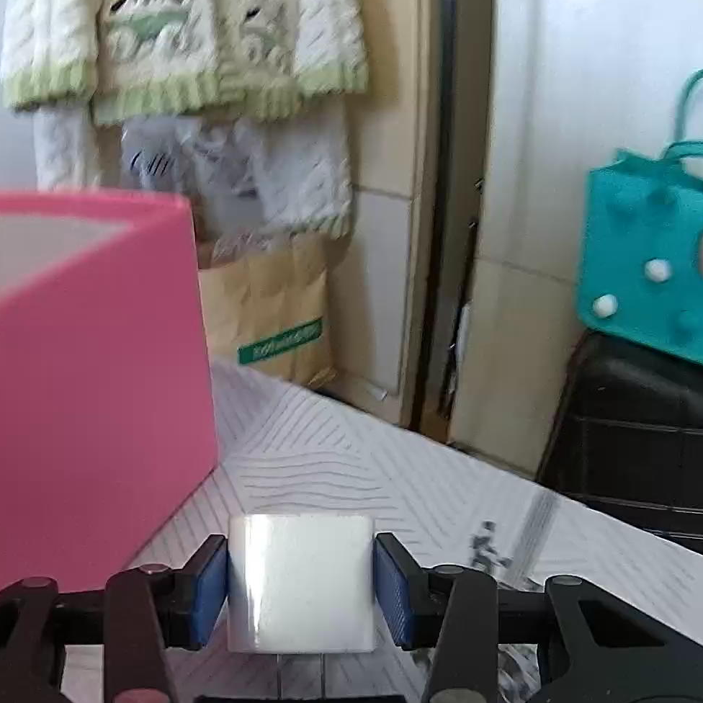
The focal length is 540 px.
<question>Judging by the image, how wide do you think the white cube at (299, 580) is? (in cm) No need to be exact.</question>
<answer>3 centimeters</answer>
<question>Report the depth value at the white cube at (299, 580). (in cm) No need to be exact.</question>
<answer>12 centimeters</answer>
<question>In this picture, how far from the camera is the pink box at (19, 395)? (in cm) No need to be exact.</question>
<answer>12 centimeters</answer>
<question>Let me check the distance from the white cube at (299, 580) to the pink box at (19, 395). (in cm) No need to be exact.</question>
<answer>8 centimeters</answer>
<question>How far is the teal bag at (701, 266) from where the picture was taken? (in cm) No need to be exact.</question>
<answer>43 centimeters</answer>
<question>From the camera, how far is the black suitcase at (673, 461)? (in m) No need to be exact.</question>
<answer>0.52 meters</answer>
